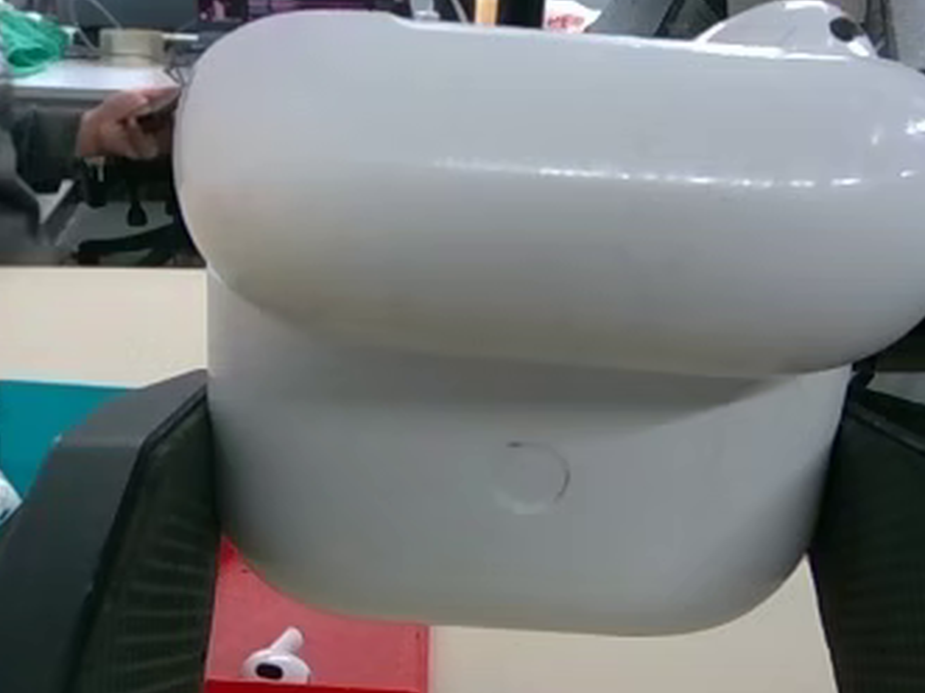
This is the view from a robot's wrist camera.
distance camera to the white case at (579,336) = 7.7 cm
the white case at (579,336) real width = 4.9 cm
